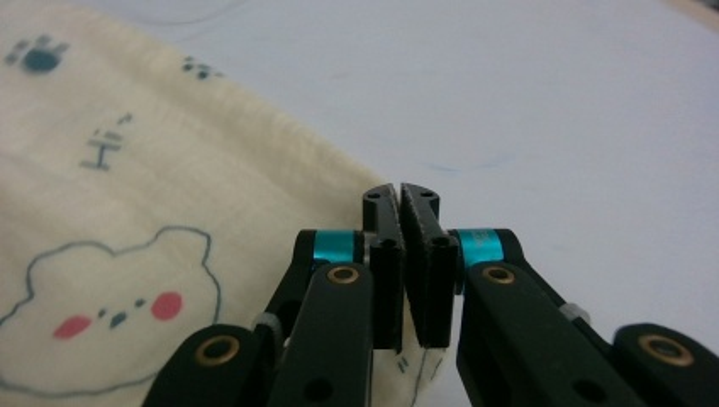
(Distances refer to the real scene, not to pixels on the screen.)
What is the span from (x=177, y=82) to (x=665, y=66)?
0.747ft

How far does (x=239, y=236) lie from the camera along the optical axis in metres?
0.095

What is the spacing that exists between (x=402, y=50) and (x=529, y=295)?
13.0cm

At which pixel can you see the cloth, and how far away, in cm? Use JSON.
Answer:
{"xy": [170, 185], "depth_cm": 9.8}

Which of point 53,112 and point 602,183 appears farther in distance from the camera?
point 602,183

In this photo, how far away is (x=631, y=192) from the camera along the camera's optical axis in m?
0.148

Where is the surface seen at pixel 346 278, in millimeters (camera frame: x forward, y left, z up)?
(67, 2, -14)

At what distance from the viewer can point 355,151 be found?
0.445ft

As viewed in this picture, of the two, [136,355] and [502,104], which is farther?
[502,104]

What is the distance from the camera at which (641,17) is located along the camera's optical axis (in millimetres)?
202

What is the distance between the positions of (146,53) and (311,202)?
7.5 cm

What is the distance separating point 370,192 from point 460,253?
0.030m

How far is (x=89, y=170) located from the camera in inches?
3.78

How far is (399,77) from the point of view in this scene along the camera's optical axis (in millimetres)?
155

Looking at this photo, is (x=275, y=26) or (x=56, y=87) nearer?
(x=56, y=87)

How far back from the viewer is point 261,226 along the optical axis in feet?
0.320

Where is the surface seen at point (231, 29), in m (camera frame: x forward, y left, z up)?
(0.152, 0.053, 0.072)

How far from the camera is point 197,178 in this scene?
0.326ft
